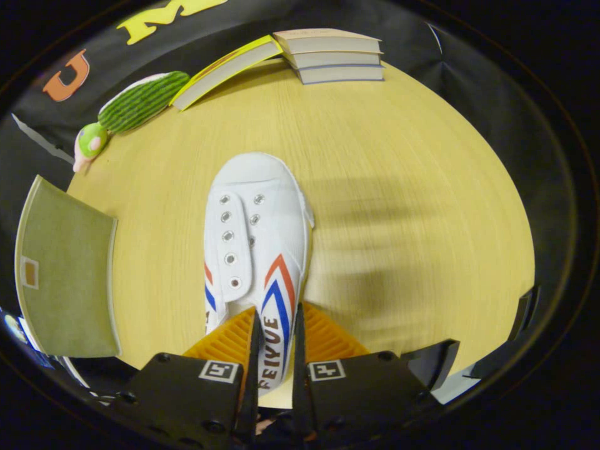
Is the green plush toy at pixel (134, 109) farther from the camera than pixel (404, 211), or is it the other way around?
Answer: the green plush toy at pixel (134, 109)
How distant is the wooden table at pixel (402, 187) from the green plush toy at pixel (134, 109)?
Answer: 583mm
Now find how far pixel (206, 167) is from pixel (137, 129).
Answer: 416mm
